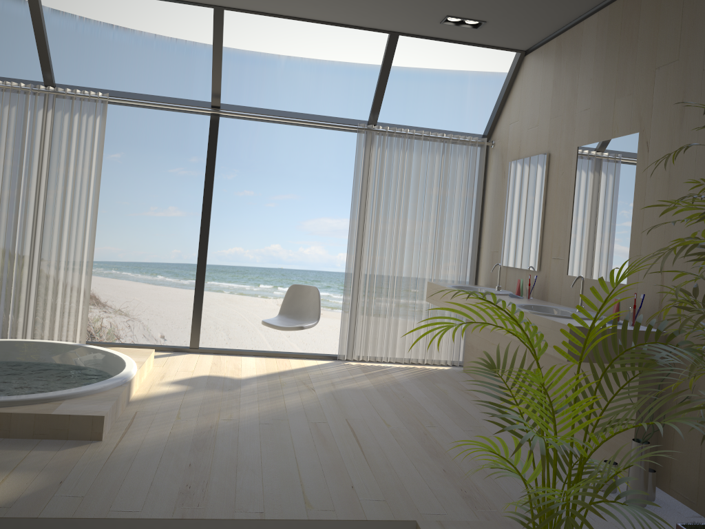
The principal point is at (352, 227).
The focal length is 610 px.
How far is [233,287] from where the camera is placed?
605 inches

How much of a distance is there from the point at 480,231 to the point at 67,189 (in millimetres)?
3574

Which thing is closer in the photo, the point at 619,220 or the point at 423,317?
the point at 619,220

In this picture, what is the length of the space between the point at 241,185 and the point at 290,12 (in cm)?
1107

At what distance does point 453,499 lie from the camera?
269cm

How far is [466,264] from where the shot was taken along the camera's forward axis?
5.49 metres

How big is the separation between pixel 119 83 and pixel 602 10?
1279cm

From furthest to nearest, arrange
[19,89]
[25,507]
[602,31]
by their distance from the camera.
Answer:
[19,89] > [602,31] > [25,507]

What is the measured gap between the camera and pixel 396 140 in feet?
17.8

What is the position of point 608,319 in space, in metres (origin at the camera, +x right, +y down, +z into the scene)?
(0.74, 0.26, 1.75)

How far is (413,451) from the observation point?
3.26 m

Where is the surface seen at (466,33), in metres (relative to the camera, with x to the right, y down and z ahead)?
(0.88, -1.50, 4.72)

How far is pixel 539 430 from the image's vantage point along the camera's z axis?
1.83 meters

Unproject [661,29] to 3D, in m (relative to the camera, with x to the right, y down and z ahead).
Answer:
(1.69, -1.08, 3.33)

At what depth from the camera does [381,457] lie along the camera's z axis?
3.13 metres

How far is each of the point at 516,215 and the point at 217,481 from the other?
3157mm

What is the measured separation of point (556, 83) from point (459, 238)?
1647mm

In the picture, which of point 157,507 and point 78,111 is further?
point 78,111

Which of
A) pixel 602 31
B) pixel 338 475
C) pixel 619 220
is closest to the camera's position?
pixel 338 475

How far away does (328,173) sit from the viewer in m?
15.6

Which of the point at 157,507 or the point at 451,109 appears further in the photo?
the point at 451,109

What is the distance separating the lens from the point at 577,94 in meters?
4.15

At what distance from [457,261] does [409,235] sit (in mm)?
503
